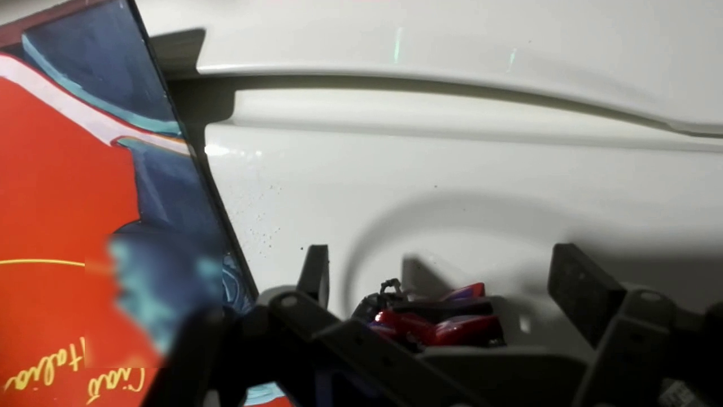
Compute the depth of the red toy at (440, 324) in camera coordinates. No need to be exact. 9 inches.
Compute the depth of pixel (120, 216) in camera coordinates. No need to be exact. 9 inches.
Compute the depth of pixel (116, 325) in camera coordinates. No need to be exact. 10 inches.
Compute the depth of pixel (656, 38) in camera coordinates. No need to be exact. 8 inches.
